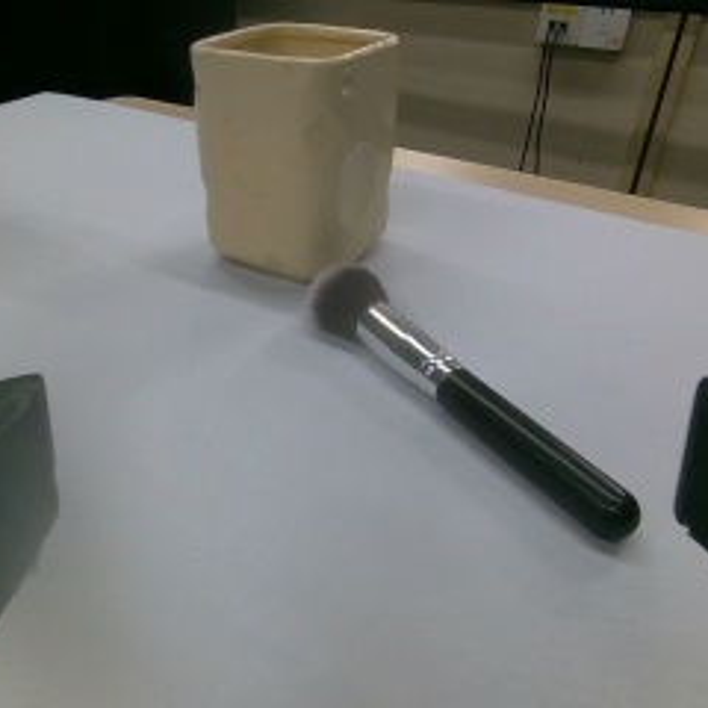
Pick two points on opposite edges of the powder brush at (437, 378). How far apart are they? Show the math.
Physical size: about 15.7 cm
Endpoints: (319, 278), (625, 538)
Size in pixels = sqrt((625 - 319)^2 + (538 - 278)^2) = 402 px
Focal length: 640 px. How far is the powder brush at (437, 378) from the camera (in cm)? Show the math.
Depth = focal length * physical size / size in pixels = 640 * 15.7 / 402 = 25.0 cm
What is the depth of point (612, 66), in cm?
129.1
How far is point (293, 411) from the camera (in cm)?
24.9
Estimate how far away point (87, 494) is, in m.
0.215
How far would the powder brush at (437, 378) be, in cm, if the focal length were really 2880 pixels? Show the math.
Depth = focal length * physical size / size in pixels = 2880 * 15.7 / 402 = 112.5 cm
